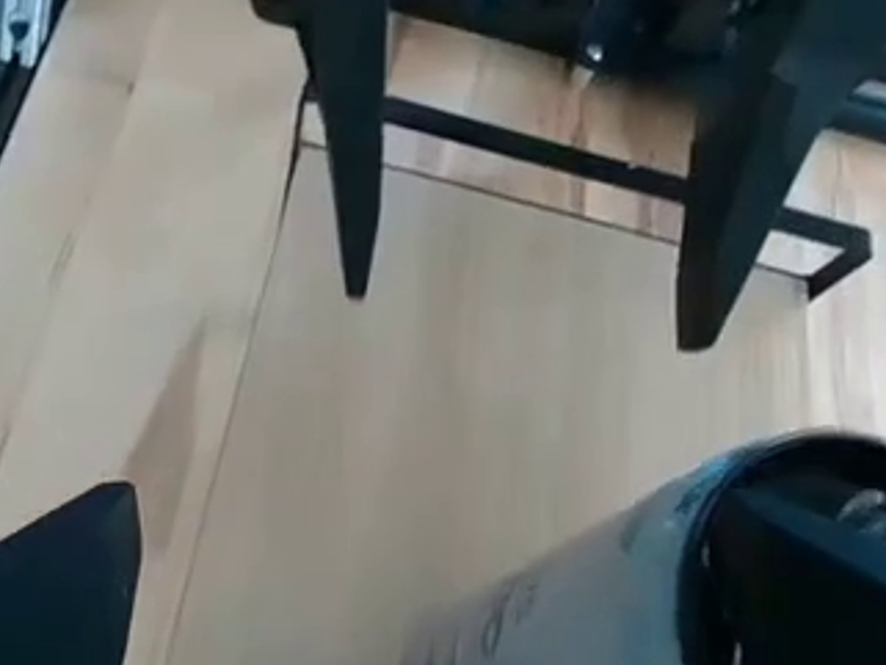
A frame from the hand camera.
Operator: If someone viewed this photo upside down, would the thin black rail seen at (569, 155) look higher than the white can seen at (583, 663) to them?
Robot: no
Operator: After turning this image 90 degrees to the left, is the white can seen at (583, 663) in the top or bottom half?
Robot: top
